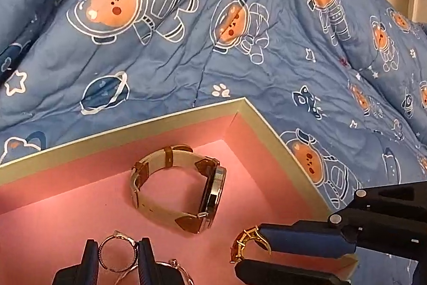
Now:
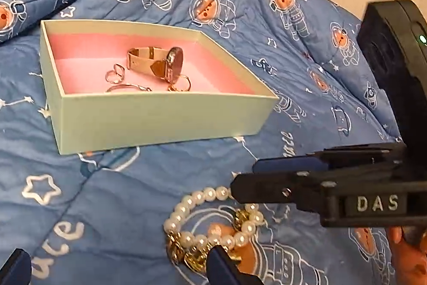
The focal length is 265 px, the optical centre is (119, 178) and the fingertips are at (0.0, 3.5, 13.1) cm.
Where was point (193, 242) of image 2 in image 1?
out of view
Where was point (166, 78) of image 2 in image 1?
[199, 230]
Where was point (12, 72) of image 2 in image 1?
out of view
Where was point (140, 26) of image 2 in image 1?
[144, 126]
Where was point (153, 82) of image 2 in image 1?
[180, 235]
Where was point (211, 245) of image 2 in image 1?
out of view
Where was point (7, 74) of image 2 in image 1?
out of view
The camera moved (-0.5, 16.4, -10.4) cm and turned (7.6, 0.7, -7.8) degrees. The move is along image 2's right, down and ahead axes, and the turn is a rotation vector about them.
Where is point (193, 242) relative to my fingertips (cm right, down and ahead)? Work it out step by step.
Match in image 1: out of view, so can't triangulate
Depth ≈ 14.8 cm
Right of the camera ≈ 4.4 cm
Down from the camera ≈ 3.8 cm
Offset = (right, down, depth) − fingertips = (4.4, 3.8, 14.8) − (0.0, 3.5, 13.1) = (4.4, 0.3, 1.7) cm
Between the fingers? no
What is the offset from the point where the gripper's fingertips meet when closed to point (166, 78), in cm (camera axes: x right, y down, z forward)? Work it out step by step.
Match in image 1: (199, 230)
Lens distortion: small
Without the rotation = (199, 230) rotated by (-7.6, -0.7, 7.8) degrees = (188, 278)
Parallax in y = 278 − 78 = 200 px
Pixels from centre = 278 − 178 = 100 px
Depth = (focal length × move down − pixels from centre × move ahead) ÷ parallax = (265 × 16.4 − 100 × (-10.4)) ÷ 200 = (4346 − (-1040)) ÷ 200 = 5386 ÷ 200 = 26.9 cm
Right of the camera ≈ 5.1 cm
Down from the camera ≈ -10.8 cm
Offset = (right, down, depth) − fingertips = (5.1, -10.8, 26.9) − (0.0, 3.5, 13.1) = (5.1, -14.3, 13.8) cm
Between the fingers? no
